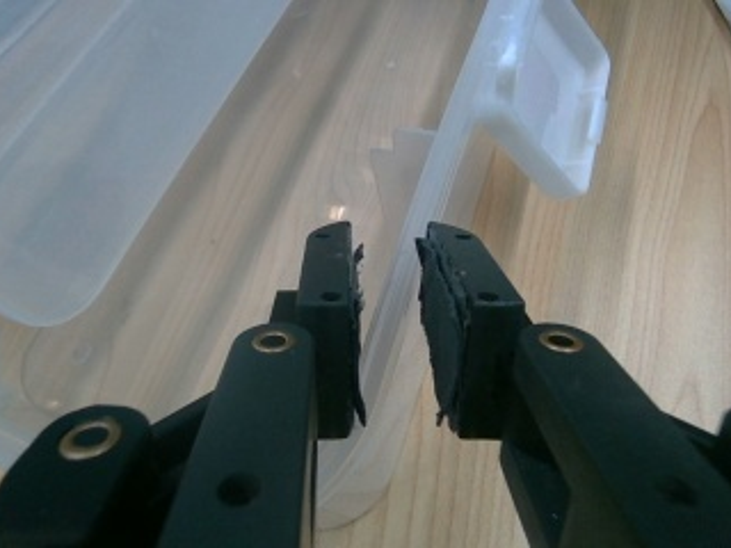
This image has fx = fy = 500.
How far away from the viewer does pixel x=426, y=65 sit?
~28.0 cm
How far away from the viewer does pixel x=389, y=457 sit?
~17.8 cm
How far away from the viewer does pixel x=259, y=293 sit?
~22.0 cm
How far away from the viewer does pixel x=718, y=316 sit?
~18.7 cm
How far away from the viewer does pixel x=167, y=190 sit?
~26.0 cm
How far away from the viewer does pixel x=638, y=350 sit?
~18.5 cm
